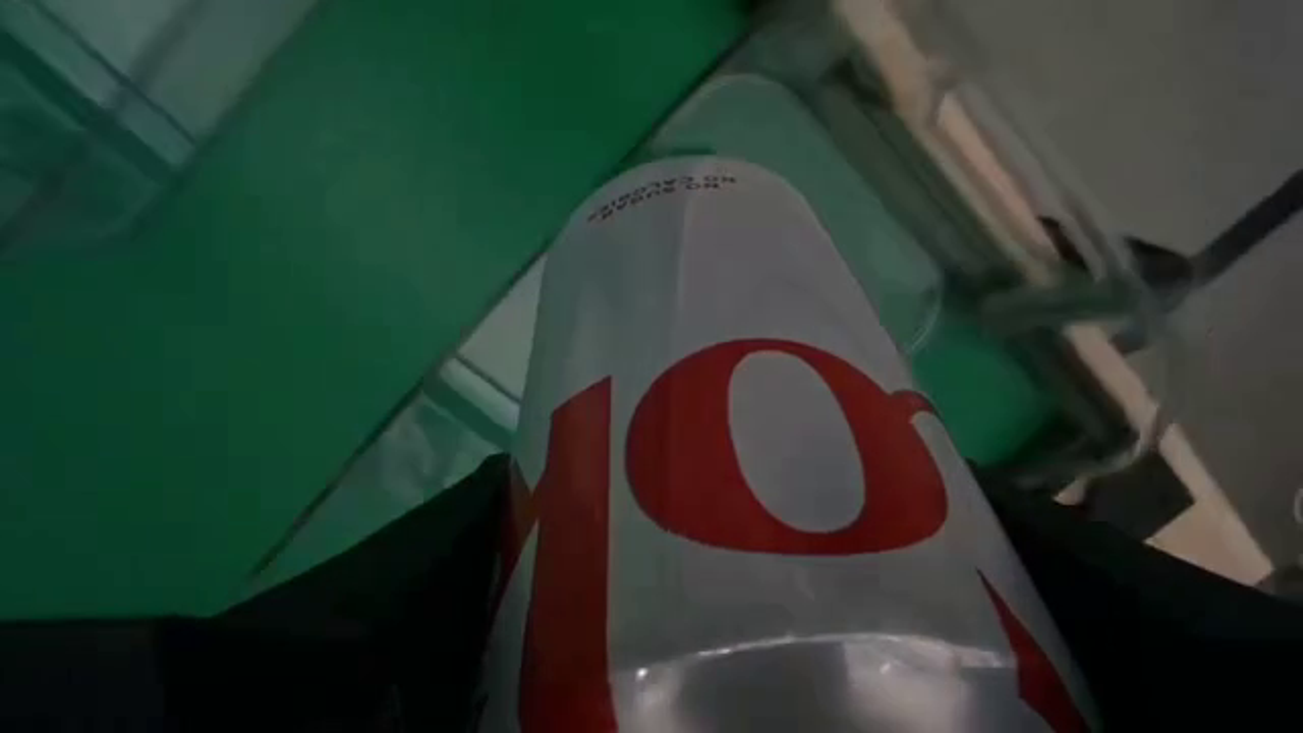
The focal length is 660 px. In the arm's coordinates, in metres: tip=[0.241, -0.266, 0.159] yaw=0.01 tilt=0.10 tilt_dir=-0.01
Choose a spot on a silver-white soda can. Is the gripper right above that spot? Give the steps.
Silver-white soda can: pixel (762, 579)
Spot straight below the gripper: (641, 269)
Offset right in the image ≈ -0.006 m (as if seen from straight overhead; perspective puts the point's pixel right of the landing spot)
Offset up in the image ≈ 0.015 m (as if seen from straight overhead; perspective puts the point's pixel below the landing spot)
Image right, in the arm's axes = (cos(yaw), sin(yaw)) = (cos(0.01), sin(0.01)) = (1.000, 0.010)
Image up, in the arm's axes = (-sin(yaw), cos(yaw)) = (-0.010, 1.000)
Move = offset right * image right + offset up * image up = -0.006 * (1.000, 0.010) + 0.015 * (-0.010, 1.000) = (-0.006, 0.015) m
Goal = tip + move = (0.241, -0.266) + (-0.006, 0.015) = (0.235, -0.251) m
Length of the move = sqrt((-0.006)^2 + 0.015^2) = 0.016 m
Lined up (within 0.02 m)? 0.016 < 0.02, so yes
